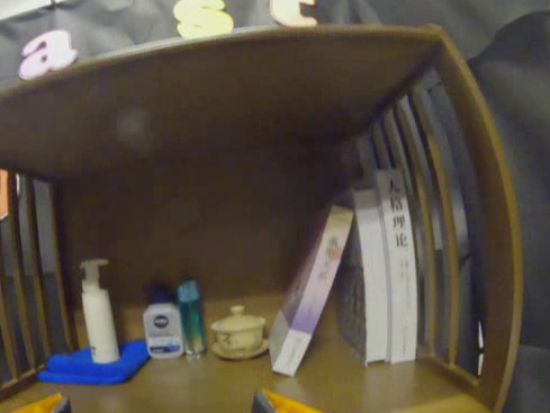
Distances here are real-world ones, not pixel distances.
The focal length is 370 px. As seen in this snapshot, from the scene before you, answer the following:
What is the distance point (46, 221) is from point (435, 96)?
1.096 meters

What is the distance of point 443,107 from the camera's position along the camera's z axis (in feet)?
3.240

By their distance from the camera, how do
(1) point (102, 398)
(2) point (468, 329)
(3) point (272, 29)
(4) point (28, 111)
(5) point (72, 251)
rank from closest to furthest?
(3) point (272, 29), (4) point (28, 111), (1) point (102, 398), (5) point (72, 251), (2) point (468, 329)

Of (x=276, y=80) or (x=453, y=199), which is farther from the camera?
(x=453, y=199)

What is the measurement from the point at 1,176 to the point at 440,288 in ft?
2.052

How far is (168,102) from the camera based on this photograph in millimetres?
369

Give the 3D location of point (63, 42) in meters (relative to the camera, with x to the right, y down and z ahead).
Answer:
(-0.657, -0.696, 1.011)

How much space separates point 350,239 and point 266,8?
1.073m

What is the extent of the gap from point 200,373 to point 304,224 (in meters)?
0.317

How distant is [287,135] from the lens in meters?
0.561

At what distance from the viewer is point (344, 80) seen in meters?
0.371

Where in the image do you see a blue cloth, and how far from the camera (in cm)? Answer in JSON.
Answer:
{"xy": [91, 373], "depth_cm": 40.8}

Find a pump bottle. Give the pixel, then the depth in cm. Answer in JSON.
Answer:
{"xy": [97, 310], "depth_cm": 49.4}

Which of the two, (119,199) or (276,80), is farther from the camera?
(119,199)

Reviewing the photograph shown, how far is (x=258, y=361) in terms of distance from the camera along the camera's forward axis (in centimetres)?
48.7

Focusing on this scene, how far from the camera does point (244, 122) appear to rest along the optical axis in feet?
1.565

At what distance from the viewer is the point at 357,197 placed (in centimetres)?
46.4

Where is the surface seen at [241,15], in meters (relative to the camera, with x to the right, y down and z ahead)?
(-0.056, -0.760, 1.116)

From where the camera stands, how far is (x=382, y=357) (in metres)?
0.434
